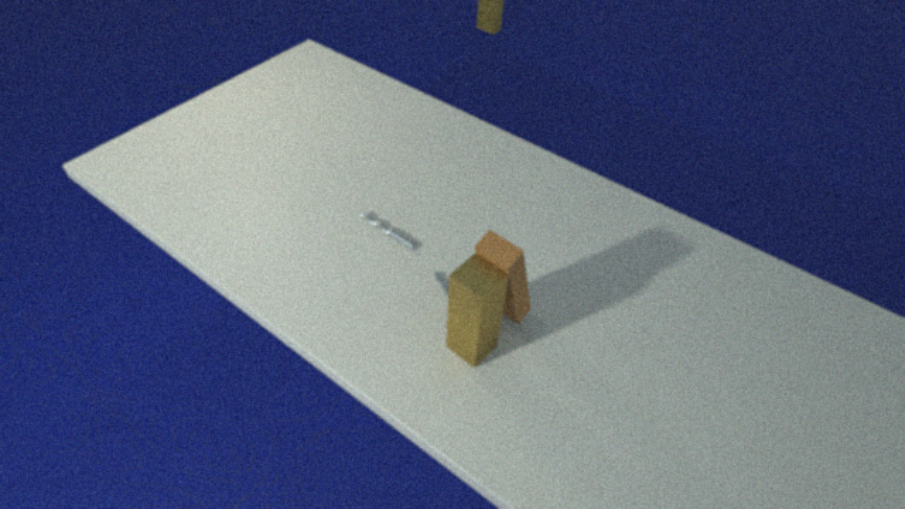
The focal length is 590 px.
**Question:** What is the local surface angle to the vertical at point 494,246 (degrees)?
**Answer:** 72

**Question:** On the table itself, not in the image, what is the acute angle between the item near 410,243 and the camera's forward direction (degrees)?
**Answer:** 53

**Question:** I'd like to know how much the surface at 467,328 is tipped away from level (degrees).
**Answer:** 90

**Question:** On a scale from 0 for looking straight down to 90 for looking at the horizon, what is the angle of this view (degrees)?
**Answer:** 42

